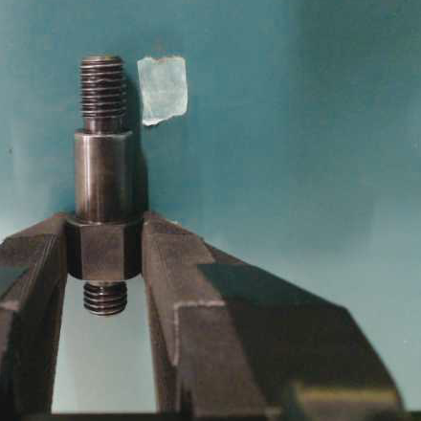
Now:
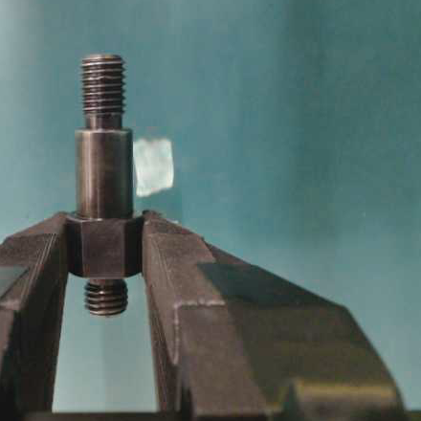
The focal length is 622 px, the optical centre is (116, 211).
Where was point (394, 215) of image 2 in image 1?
out of view
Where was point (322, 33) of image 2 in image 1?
out of view
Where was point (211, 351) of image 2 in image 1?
on the gripper
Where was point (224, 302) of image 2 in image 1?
on the gripper
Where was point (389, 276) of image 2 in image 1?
out of view
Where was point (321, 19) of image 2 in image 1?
out of view
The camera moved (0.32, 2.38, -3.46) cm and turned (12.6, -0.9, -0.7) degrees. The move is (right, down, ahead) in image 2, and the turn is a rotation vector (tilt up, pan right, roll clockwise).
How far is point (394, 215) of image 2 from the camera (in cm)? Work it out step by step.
Same point in image 1: out of view, so can't triangulate
Depth ~ 19.2 cm
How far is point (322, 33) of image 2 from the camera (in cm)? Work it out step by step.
Same point in image 1: out of view, so can't triangulate
Depth ~ 18.6 cm
